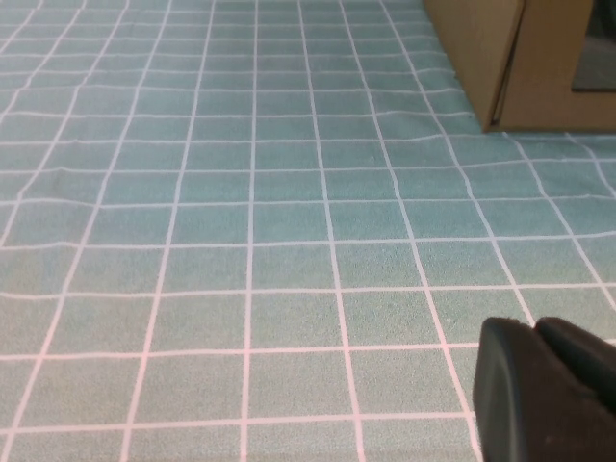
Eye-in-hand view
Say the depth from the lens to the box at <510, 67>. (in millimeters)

346

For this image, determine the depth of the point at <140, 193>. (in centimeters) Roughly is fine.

33

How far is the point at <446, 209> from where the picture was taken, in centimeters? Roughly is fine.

31

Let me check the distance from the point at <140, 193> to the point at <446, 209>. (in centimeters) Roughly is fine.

17

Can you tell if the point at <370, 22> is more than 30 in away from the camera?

No.

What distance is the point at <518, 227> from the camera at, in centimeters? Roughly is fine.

30

